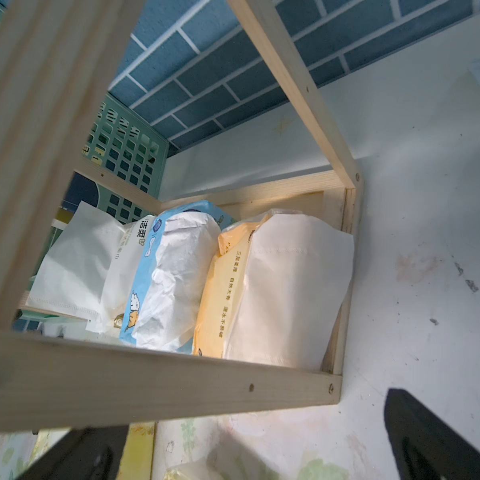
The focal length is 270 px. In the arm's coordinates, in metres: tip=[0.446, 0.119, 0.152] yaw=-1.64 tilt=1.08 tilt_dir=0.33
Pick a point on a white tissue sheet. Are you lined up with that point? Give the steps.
White tissue sheet: at (297, 279)
Going straight down, the gripper lands at: (367, 403)
Offset right in the image: about -0.014 m
Offset up in the image: about 0.071 m
Image right, in the arm's axes = (cos(yaw), sin(yaw)) = (cos(-1.64), sin(-1.64)) = (-0.069, -0.998)
Image up, in the arm's axes = (-sin(yaw), cos(yaw)) = (0.998, -0.069)
Move = offset right * image right + offset up * image up = -0.014 * (-0.069, -0.998) + 0.071 * (0.998, -0.069) = (0.072, 0.009) m
Goal = tip + move = (0.446, 0.119) + (0.072, 0.009) = (0.518, 0.128) m
Distance to move = sqrt(0.072^2 + 0.009^2) = 0.073 m
Lined up (within 0.02 m)? 0.073 >= 0.02, so no
